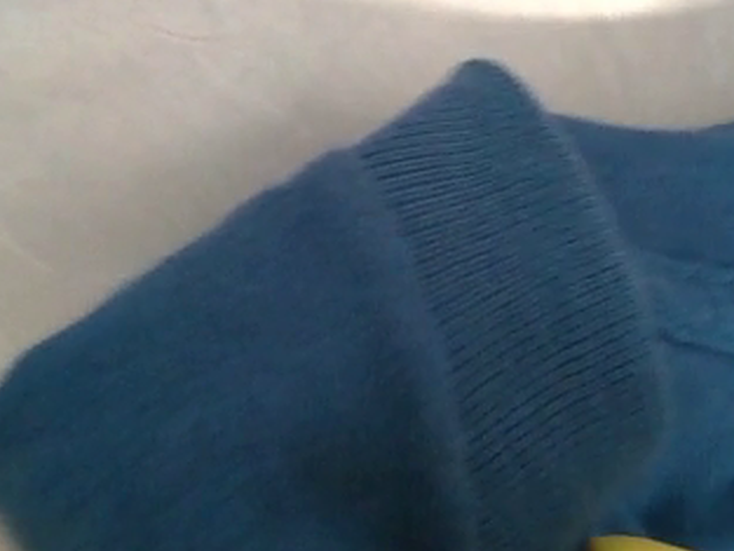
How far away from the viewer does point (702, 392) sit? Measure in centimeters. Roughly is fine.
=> 9 cm
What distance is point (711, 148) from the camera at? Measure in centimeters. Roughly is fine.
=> 10 cm
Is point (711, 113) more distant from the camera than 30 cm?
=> no
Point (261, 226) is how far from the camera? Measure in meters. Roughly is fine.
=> 0.07 m
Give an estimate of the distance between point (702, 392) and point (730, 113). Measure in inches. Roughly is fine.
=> 2 in
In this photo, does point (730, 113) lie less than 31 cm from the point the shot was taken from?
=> yes
